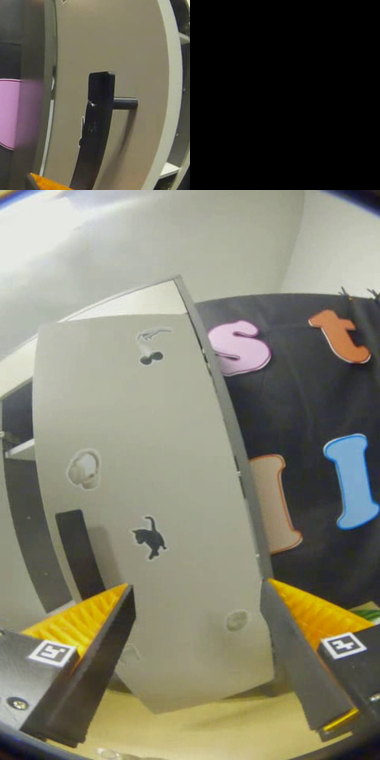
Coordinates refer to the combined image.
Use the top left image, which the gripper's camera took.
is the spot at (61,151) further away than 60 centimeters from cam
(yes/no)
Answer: no
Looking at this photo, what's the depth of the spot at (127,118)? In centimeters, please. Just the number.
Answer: 17.5
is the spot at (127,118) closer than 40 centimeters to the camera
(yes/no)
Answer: yes
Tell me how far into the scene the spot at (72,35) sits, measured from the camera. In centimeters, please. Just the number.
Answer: 28.2
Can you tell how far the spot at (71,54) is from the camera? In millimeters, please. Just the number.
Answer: 290
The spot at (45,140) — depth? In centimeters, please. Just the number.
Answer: 33.2
